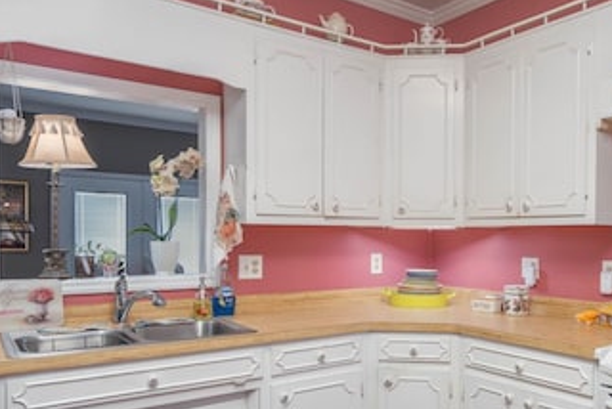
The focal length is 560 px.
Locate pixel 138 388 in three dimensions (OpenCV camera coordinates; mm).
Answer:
(-580, 673, 2124)

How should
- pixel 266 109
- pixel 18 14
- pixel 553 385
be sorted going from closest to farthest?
pixel 553 385, pixel 18 14, pixel 266 109

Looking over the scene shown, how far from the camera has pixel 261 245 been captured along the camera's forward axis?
3.06m

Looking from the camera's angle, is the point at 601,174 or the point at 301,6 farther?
the point at 301,6

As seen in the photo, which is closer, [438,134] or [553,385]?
[553,385]

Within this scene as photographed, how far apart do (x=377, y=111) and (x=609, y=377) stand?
6.10 feet

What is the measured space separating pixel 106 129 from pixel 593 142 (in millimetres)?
2197

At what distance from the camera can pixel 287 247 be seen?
3.13 metres

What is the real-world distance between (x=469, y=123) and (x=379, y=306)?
1.14 metres

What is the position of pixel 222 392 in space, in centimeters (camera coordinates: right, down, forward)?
(-32, 76, 229)

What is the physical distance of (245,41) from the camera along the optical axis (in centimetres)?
278

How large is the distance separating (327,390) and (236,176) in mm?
1119

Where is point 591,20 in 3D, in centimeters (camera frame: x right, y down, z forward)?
(124, -81, 228)

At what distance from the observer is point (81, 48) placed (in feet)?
8.06

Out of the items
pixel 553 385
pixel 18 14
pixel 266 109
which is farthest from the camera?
pixel 266 109

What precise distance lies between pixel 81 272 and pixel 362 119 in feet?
5.04

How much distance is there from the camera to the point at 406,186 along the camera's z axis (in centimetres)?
303

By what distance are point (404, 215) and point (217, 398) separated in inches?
53.8

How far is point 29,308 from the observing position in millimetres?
2527

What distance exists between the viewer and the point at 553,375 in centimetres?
199

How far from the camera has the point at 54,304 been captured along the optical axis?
257 centimetres

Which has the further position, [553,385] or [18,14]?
[18,14]

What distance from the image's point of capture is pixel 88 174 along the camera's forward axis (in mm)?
2800
